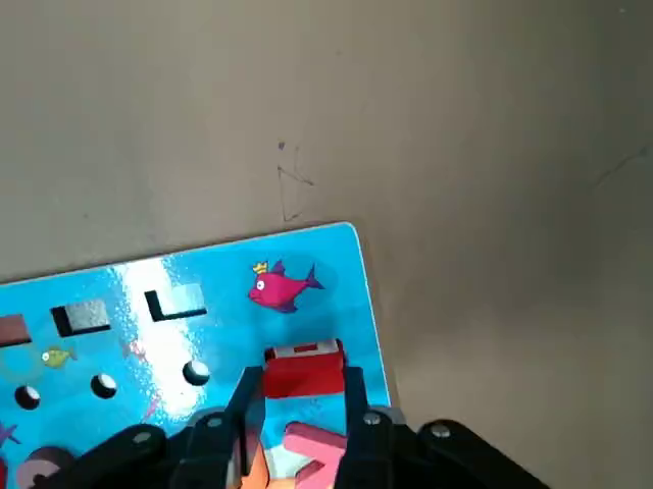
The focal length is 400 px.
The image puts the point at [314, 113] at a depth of 15.2 cm.
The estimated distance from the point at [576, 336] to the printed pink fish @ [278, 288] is 12.4 cm.
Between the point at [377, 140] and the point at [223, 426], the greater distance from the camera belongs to the point at [377, 140].
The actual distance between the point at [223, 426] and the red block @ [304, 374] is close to 5.0 cm.
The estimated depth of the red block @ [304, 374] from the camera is 15.2 cm.
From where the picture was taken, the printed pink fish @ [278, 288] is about 16.5 cm away.
